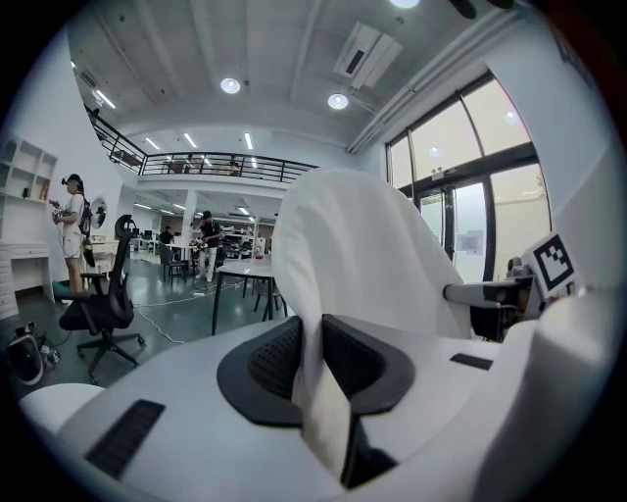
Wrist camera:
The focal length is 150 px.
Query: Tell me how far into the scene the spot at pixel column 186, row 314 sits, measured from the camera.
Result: About 1.36 meters
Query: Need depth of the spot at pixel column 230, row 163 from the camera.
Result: About 3.67 meters
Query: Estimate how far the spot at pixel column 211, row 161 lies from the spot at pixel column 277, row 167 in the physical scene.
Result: About 2.07 meters
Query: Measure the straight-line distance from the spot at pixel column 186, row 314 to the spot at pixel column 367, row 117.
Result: About 6.09 meters
